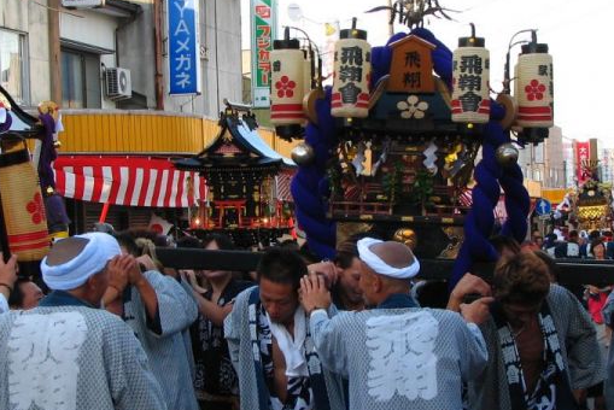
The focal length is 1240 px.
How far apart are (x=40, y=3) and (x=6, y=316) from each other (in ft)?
67.1

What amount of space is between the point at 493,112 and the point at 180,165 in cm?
660

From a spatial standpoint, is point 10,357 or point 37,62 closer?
point 10,357

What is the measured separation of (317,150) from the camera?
26.7ft

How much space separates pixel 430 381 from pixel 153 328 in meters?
1.81

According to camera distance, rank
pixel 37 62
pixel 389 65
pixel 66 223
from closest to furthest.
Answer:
pixel 389 65
pixel 66 223
pixel 37 62

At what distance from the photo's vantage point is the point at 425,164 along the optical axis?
8.42 m

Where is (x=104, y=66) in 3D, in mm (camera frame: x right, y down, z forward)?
(-4896, -3338, 30030)

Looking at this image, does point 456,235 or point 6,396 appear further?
point 456,235

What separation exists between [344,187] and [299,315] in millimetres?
2387

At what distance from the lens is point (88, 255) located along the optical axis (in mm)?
5287

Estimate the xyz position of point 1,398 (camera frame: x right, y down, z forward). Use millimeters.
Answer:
(-1279, 811, 5224)

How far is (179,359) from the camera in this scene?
675 cm

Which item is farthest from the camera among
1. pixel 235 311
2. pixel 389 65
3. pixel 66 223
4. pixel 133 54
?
pixel 133 54

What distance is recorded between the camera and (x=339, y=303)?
6654mm

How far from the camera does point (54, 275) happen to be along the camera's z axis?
17.1 ft

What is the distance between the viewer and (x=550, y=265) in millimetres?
6339

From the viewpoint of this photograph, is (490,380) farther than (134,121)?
No

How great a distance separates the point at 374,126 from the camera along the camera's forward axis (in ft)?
27.1

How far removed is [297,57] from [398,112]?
771 mm

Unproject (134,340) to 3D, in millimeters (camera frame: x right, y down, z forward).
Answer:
(-727, 572, 5247)

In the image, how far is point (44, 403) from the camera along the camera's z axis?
5075 mm

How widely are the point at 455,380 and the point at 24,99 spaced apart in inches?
793
